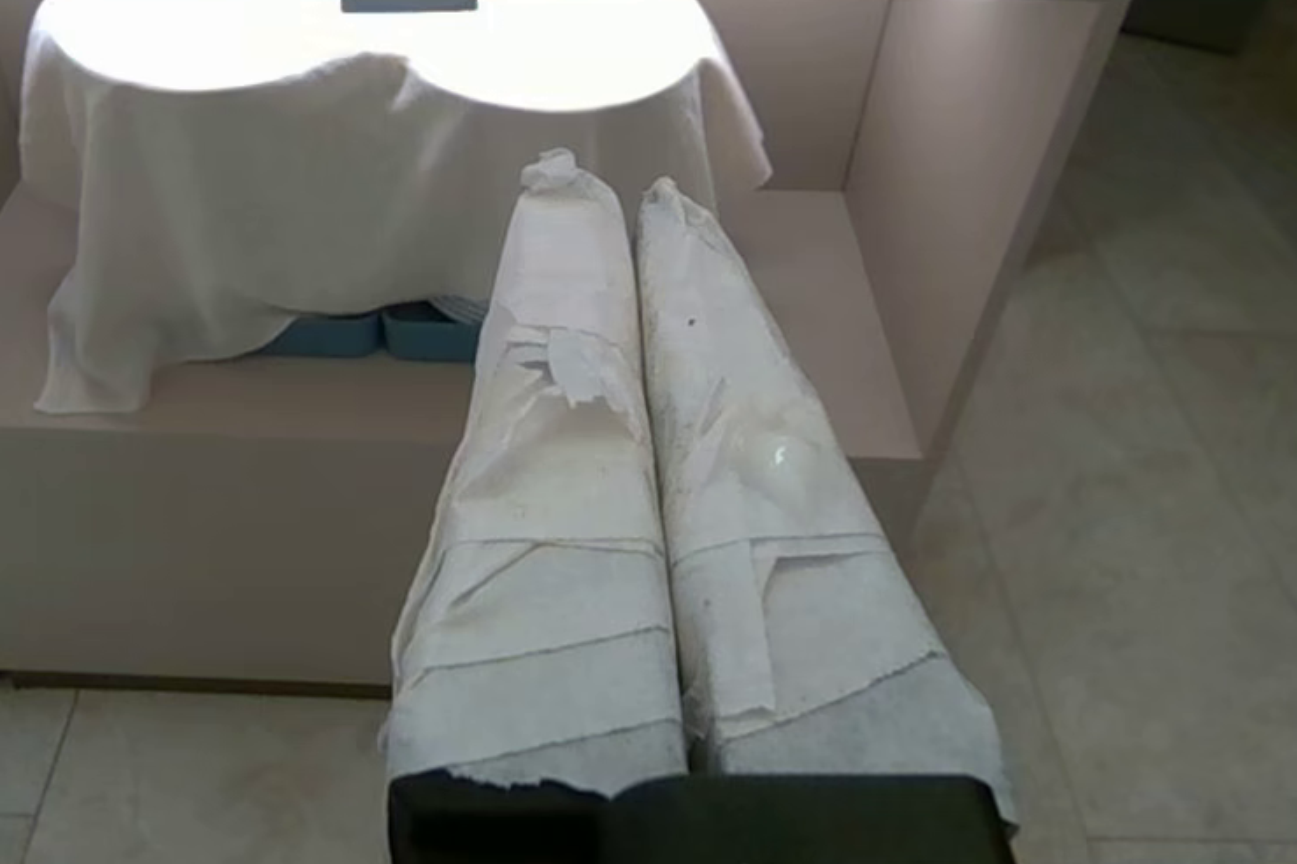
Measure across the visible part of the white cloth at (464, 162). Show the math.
Actual size ≈ 58.4 cm
Opposite edges: (38, 193), (761, 141)
Size in the image = √((761 − 38)² + (193 − 141)²) = 725 px
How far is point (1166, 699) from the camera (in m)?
1.194
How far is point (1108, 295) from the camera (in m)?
1.602
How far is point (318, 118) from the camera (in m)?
0.811
